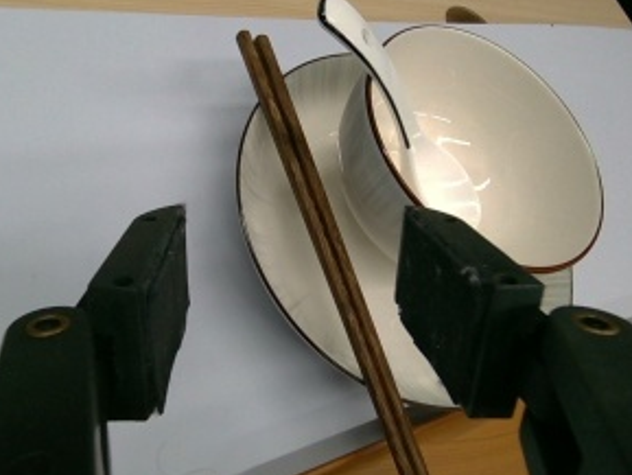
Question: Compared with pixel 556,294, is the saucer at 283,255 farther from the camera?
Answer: no

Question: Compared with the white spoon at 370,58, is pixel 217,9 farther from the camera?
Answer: yes

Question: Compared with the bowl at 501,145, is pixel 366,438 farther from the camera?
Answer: no

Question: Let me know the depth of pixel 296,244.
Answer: about 21.8 centimetres

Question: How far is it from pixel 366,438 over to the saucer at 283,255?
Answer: about 8.7 centimetres

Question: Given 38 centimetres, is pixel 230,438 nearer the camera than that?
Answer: yes

